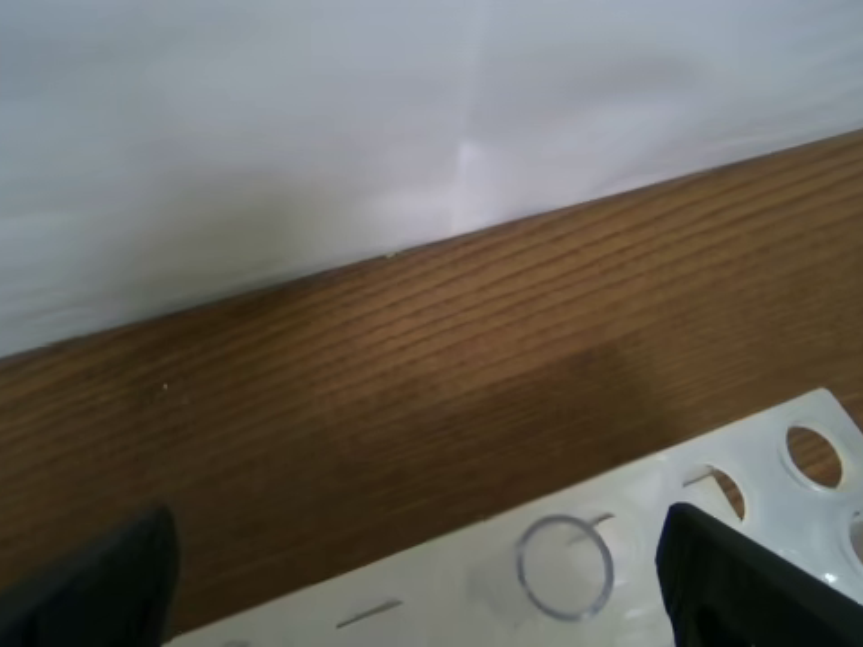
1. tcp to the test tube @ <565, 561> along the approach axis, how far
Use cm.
2.9
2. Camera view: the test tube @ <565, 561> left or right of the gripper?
right
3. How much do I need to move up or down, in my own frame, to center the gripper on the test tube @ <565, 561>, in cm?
3.5 down
